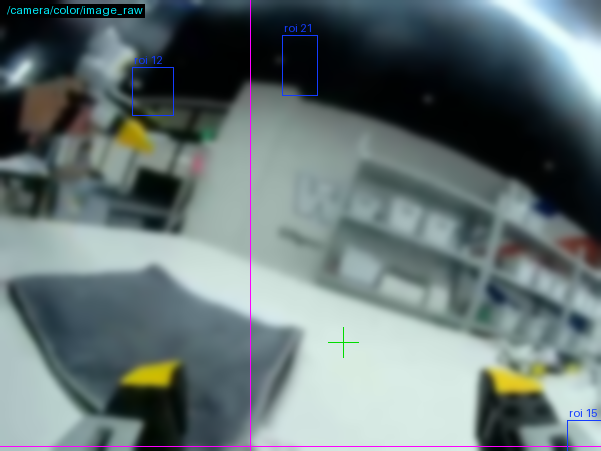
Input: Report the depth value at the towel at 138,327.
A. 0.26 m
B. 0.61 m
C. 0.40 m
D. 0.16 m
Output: A. 0.26 m
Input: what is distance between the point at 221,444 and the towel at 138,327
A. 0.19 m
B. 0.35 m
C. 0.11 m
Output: A. 0.19 m
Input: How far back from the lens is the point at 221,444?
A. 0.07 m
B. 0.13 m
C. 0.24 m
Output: B. 0.13 m
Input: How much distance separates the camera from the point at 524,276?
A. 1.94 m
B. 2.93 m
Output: A. 1.94 m
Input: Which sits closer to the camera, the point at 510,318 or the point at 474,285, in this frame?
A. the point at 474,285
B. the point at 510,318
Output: B. the point at 510,318
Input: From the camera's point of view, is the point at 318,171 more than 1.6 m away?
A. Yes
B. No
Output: A. Yes
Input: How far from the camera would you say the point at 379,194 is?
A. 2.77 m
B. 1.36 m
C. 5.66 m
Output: A. 2.77 m
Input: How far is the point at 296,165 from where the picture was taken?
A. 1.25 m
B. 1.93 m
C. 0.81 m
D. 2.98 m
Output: D. 2.98 m
